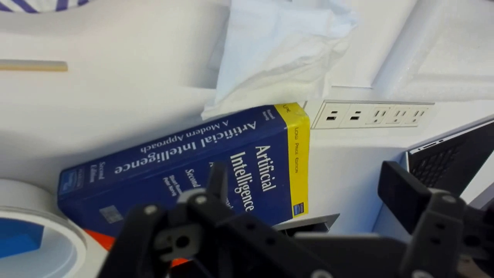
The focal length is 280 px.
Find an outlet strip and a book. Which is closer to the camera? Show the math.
Outlet strip: at (365, 115), depth ~ 37.0 cm
Book: at (189, 158), depth ~ 26.1 cm
Depths: 26.1 < 37.0
Closer: book
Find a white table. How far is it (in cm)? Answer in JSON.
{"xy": [135, 57], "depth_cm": 22.6}
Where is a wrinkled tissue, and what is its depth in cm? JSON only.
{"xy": [278, 54], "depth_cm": 26.8}
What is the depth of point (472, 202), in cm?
75.1
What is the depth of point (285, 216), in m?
0.389
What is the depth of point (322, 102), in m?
0.329
